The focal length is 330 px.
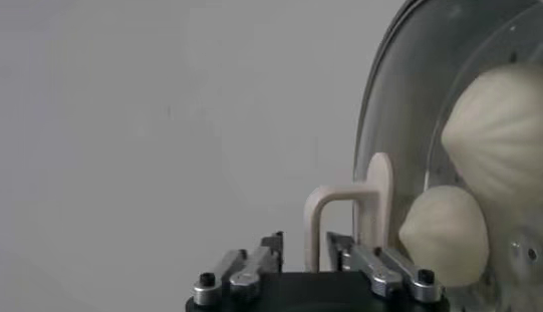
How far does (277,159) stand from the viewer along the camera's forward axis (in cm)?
49.1

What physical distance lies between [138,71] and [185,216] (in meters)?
0.222

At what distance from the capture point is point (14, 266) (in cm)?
51.5

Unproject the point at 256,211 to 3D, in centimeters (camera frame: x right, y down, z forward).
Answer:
(-2.2, 8.3, 49.7)

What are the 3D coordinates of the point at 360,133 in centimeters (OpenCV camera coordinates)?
(8.4, -2.1, 30.6)

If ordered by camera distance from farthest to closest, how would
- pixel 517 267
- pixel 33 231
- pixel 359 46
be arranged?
pixel 33 231 > pixel 359 46 > pixel 517 267

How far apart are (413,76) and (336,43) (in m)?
0.243

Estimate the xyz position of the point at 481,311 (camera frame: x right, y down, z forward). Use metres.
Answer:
(0.155, 0.115, 0.230)

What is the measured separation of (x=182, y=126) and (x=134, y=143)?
75 mm

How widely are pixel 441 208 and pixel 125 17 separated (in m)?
0.479

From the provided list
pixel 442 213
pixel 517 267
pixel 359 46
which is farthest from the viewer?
pixel 359 46

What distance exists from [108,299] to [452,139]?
1.752 ft

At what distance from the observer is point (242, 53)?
1.572 ft

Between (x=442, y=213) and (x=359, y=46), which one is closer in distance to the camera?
(x=442, y=213)

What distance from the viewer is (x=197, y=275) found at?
50.5cm

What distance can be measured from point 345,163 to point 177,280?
1.026ft

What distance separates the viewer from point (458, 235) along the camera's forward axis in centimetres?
22.2

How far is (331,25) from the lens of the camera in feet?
1.553

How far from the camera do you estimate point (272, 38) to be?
476 mm

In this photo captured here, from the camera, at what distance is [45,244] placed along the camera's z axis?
1.680ft

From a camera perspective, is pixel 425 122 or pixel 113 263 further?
pixel 113 263

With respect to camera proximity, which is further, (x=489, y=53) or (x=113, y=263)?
(x=113, y=263)

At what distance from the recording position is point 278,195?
0.495 metres
